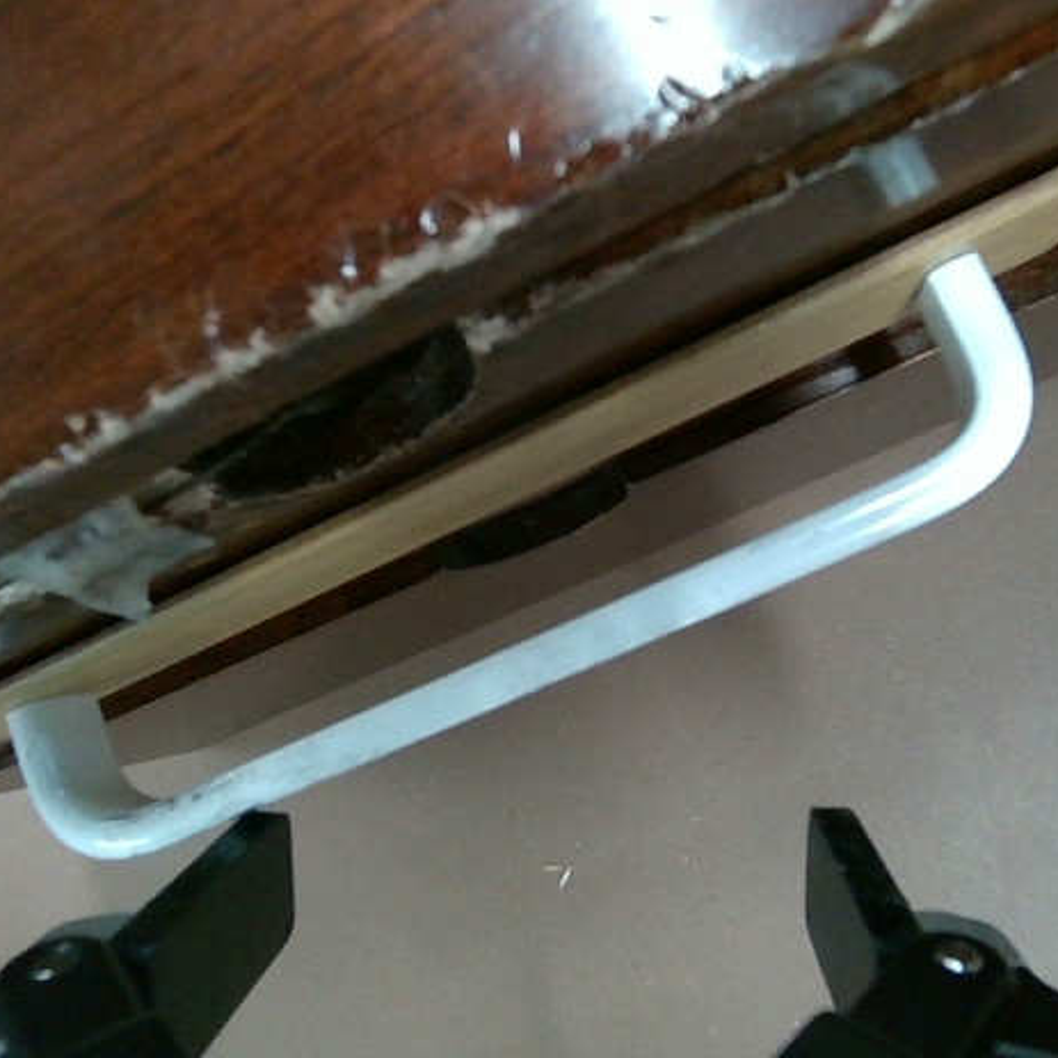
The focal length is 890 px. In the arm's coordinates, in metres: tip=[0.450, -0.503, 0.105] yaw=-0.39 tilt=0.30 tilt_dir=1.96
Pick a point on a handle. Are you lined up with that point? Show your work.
Handle: at (87, 805)
Going straight down, the gripper lands at: (651, 762)
Offset right in the picture ~ -0.059 m
Offset up in the picture ~ 0.017 m (measured parallel to the ground, though from here the point appears below the landing spot)
Picture right, in the arm's axes = (cos(yaw), sin(yaw)) = (cos(-0.39), sin(-0.39)) = (0.925, -0.380)
Picture up, in the arm's axes = (-sin(yaw), cos(yaw)) = (0.380, 0.925)
Move = offset right * picture right + offset up * picture up = -0.059 * (0.925, -0.380) + 0.017 * (0.380, 0.925) = (-0.048, 0.038) m
New position = tip + move = (0.450, -0.503) + (-0.048, 0.038) = (0.402, -0.465) m
Length of the move = sqrt((-0.048)**2 + 0.038**2) = 0.061 m
Lined up (within 0.02 m)? 0.061 >= 0.02, so no
